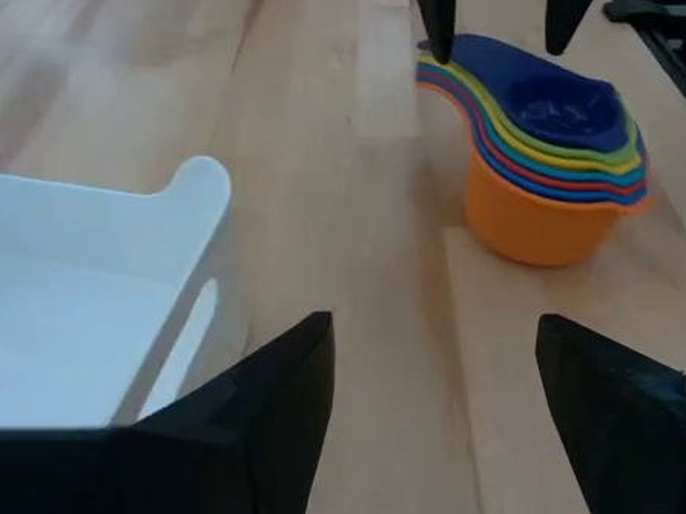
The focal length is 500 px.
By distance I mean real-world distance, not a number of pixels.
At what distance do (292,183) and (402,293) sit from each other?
0.321 ft

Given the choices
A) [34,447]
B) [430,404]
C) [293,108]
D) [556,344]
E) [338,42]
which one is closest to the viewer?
[34,447]

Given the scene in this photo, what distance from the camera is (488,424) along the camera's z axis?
19.3 cm

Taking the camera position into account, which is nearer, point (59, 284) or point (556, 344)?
point (556, 344)

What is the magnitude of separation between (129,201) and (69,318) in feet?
0.224

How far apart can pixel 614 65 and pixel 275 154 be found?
0.896 ft

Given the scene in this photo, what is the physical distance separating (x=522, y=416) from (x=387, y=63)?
278 mm

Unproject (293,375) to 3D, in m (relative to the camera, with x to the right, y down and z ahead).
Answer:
(-0.007, 0.018, 0.077)

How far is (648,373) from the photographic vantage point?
7.1 centimetres

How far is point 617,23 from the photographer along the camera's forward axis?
1.331ft

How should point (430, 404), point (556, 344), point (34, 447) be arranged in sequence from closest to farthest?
point (34, 447)
point (556, 344)
point (430, 404)

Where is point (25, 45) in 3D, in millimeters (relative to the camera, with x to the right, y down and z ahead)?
(-236, -159, 399)

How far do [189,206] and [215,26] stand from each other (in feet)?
0.919

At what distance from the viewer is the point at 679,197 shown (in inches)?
10.66

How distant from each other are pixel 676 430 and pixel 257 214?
0.778 ft

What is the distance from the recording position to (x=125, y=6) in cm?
43.9

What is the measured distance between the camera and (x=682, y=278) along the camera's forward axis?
0.771 ft

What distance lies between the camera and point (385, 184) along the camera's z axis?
0.286 meters

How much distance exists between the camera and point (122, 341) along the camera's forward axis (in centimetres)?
22.4

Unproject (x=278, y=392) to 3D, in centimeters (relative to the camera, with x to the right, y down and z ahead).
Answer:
(-0.9, 1.9, 7.1)

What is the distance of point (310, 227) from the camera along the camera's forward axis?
266 mm

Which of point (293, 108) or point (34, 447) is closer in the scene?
point (34, 447)
